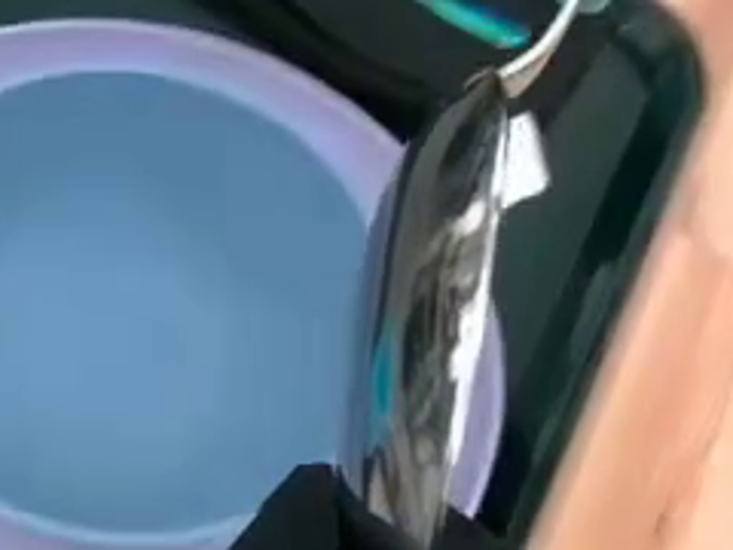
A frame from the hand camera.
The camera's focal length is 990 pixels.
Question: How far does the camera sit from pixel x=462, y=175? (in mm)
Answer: 86 mm

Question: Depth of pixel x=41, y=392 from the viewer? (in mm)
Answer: 301 mm

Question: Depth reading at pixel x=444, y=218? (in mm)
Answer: 85 mm

